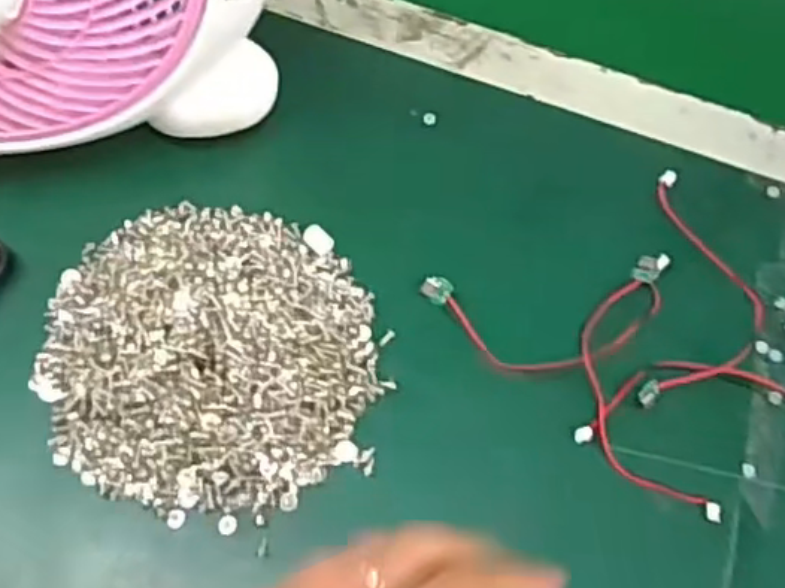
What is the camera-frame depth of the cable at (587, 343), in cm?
44.4
